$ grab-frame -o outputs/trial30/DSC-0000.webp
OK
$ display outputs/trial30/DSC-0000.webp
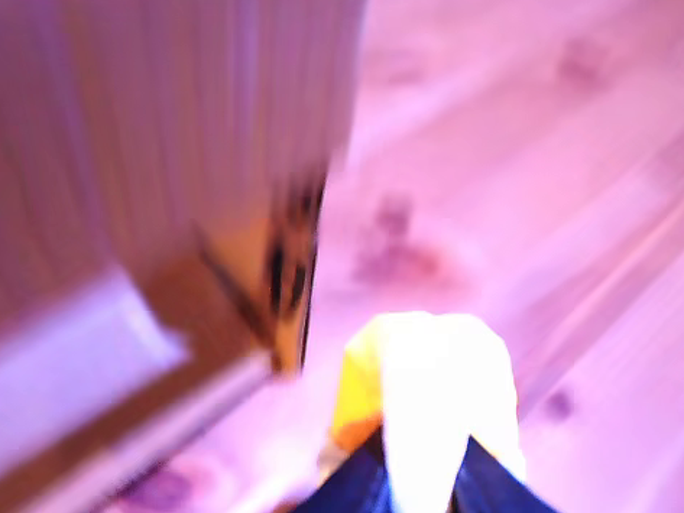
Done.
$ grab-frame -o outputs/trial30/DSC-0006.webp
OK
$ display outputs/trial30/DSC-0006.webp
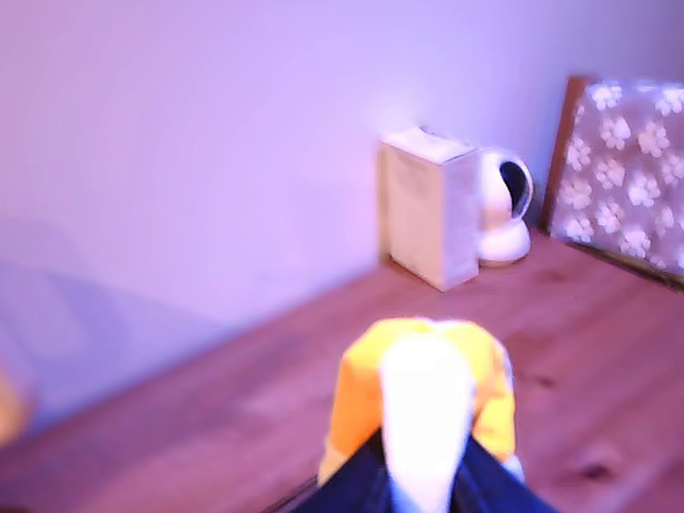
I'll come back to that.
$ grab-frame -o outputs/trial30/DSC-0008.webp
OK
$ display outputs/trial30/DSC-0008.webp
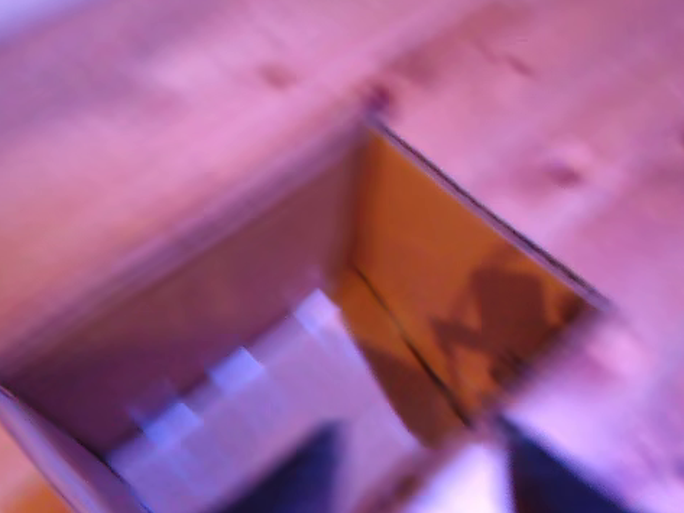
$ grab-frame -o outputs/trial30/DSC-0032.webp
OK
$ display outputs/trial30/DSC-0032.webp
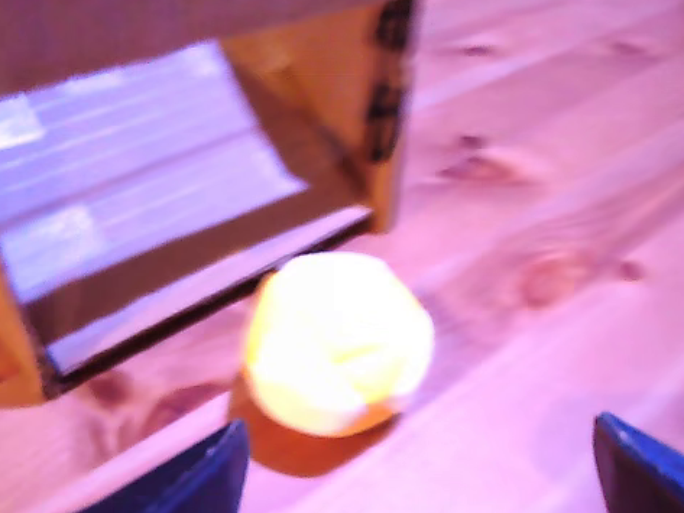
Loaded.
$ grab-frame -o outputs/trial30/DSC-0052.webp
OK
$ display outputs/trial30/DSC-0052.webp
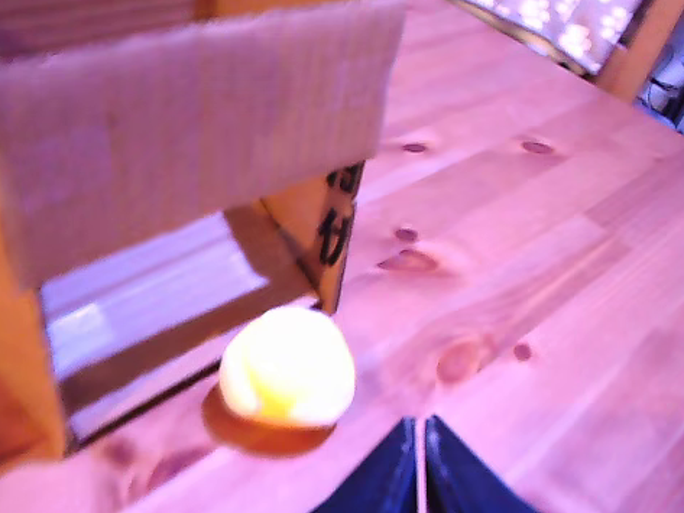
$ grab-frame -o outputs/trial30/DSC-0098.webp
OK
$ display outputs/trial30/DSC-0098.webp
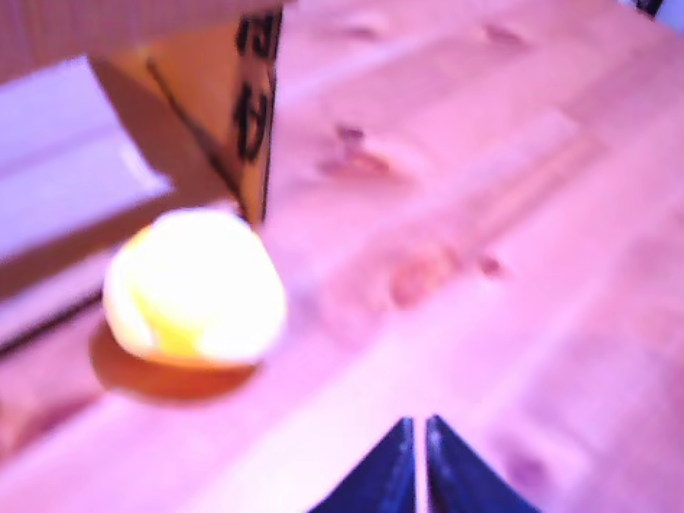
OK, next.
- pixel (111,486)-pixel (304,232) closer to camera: Pixel (111,486).
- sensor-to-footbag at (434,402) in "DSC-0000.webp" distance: 9.9 cm.
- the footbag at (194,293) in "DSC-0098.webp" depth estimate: 21.1 cm.
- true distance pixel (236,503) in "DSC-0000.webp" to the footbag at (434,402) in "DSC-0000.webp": 13.2 cm.
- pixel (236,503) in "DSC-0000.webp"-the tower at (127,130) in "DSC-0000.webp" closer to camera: The tower at (127,130) in "DSC-0000.webp".
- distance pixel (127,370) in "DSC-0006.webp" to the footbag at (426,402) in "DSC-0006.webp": 54.9 cm.
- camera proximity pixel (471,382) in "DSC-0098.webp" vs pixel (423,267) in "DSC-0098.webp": Pixel (471,382) in "DSC-0098.webp".
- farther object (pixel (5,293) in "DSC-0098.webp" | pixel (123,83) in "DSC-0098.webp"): Pixel (123,83) in "DSC-0098.webp".
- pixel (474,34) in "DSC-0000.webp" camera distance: 38.2 cm.
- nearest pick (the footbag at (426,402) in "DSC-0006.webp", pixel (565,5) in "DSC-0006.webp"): The footbag at (426,402) in "DSC-0006.webp".
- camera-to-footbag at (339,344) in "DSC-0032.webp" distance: 18.8 cm.
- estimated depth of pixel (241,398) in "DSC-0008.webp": 33.4 cm.
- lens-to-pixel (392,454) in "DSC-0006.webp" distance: 10.0 cm.
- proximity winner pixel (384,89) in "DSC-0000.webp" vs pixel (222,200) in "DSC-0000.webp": Pixel (222,200) in "DSC-0000.webp".
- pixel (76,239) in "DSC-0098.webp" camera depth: 26.0 cm.
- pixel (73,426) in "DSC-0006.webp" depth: 56.7 cm.
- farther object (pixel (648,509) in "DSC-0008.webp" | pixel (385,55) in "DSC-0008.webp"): Pixel (385,55) in "DSC-0008.webp".
